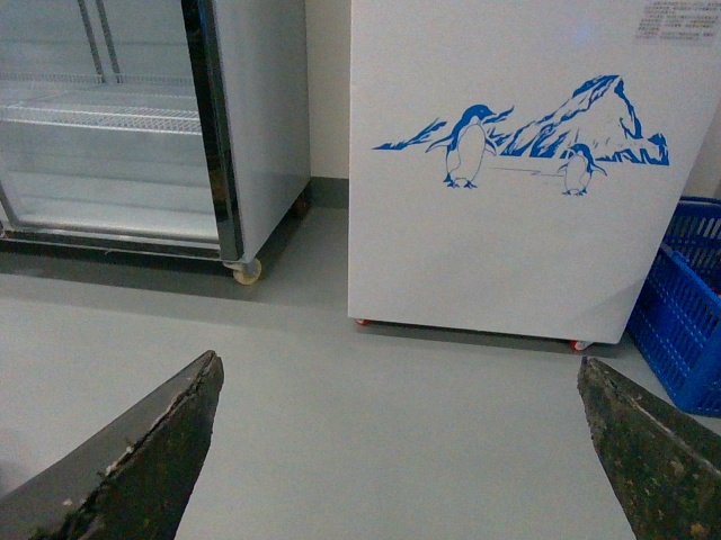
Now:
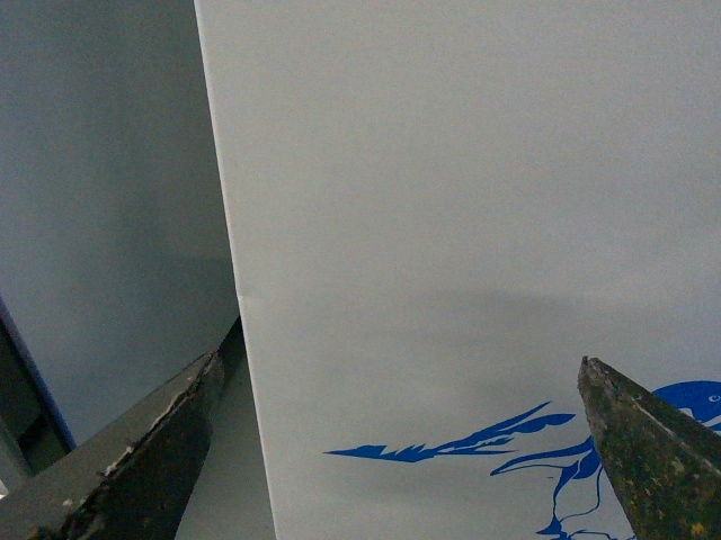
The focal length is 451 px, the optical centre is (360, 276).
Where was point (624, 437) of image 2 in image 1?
on the gripper
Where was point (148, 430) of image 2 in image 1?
on the gripper
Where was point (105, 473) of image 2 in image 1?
on the gripper
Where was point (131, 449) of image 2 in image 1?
on the gripper
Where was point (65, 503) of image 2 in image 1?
on the gripper
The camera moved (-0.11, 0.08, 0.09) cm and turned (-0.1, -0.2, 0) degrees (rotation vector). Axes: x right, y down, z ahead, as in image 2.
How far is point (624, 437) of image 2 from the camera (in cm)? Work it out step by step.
Same point in image 1: it moves with the camera, so can't triangulate
Depth by eye ≈ 8.5 cm
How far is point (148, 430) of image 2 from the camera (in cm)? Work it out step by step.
Same point in image 1: it moves with the camera, so can't triangulate
Depth by eye ≈ 7.2 cm
